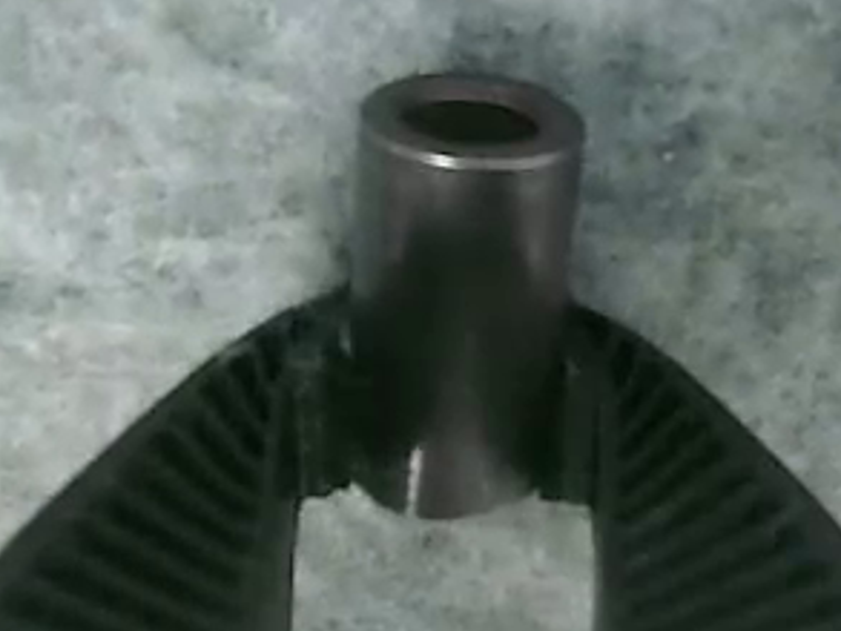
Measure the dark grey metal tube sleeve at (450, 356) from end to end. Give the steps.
Physical size ≈ 3.9 cm
Edges: (436, 518), (476, 73)
Apparent size = sqrt((476 - 436)^2 + (518 - 73)^2) = 447 px
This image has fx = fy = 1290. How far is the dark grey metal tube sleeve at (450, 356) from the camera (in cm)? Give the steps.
Distance = focal length * physical size / apparent size = 1290 * 3.9 / 447 = 11.3 cm
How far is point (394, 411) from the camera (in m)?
0.11
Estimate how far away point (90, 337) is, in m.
0.12
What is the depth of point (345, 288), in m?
0.12
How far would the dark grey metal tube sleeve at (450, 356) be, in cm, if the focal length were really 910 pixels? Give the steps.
Distance = focal length * physical size / apparent size = 910 * 3.9 / 447 = 7.9 cm
